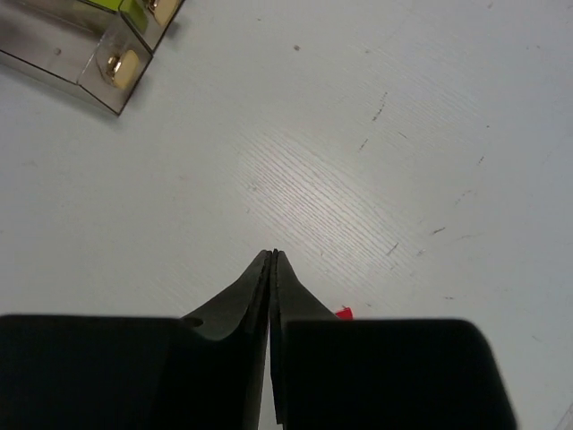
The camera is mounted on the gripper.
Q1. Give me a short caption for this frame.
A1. Closed gripper over a scuffed pale surface

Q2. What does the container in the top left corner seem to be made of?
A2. Clear plastic or acrylic

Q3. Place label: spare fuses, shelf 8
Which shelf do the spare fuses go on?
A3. The spare fuses go on shelf 8.

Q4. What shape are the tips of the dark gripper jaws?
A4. They taper to a narrow point where they meet.

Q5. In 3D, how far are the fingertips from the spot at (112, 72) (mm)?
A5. About 297 millimetres.

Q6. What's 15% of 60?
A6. 9

